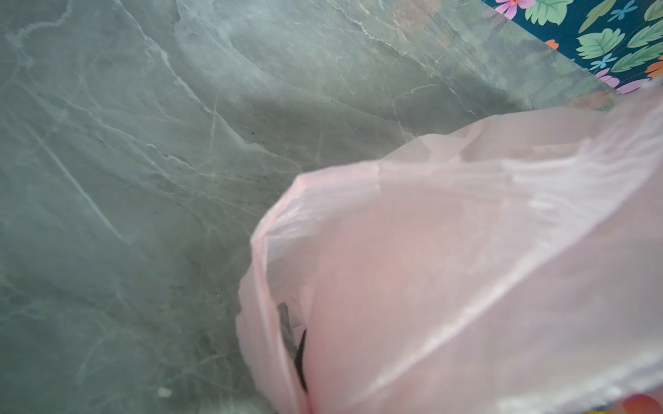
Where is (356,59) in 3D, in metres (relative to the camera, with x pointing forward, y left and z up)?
(0.197, -0.031, 0.119)

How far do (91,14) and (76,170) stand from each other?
8.7cm

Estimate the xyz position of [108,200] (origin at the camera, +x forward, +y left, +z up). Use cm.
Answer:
(11.2, 10.2, 0.4)

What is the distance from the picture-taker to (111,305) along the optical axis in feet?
0.340

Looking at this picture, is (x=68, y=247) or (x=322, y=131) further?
(x=322, y=131)

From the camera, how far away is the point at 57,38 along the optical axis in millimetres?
119

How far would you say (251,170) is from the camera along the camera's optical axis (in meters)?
0.141

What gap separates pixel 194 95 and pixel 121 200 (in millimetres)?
69

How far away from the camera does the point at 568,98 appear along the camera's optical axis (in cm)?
34.8

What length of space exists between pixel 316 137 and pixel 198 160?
7.7cm

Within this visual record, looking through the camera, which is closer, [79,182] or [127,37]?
[79,182]

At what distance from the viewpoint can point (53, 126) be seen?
111 mm

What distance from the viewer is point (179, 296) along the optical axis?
114 mm

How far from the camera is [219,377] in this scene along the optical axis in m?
0.112

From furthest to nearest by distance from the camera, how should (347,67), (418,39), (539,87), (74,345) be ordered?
(539,87), (418,39), (347,67), (74,345)

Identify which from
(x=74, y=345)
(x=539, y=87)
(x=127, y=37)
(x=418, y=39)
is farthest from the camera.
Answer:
(x=539, y=87)

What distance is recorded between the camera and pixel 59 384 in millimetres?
92

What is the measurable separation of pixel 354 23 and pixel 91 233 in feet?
0.774

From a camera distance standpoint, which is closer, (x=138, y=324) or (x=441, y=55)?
(x=138, y=324)

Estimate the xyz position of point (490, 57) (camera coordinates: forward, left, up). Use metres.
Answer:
(0.286, -0.212, 0.175)

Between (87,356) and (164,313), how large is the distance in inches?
1.17

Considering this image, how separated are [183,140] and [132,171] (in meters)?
0.029

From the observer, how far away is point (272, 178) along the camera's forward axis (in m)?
0.145
